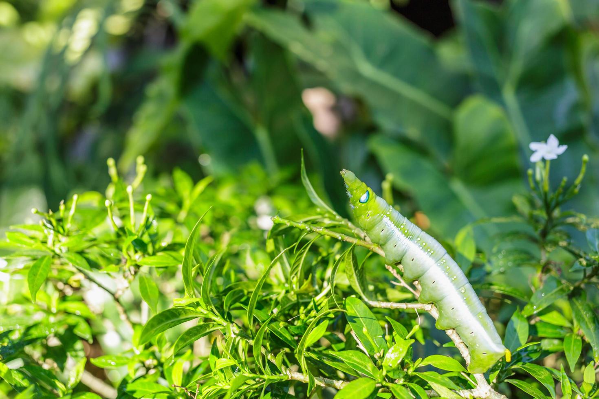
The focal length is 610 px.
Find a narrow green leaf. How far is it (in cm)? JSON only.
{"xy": [190, 259], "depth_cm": 18.8}
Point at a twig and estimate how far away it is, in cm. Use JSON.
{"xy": [329, 234], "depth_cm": 19.0}
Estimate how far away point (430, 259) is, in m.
0.189
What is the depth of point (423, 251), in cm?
19.0
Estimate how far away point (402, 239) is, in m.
0.190
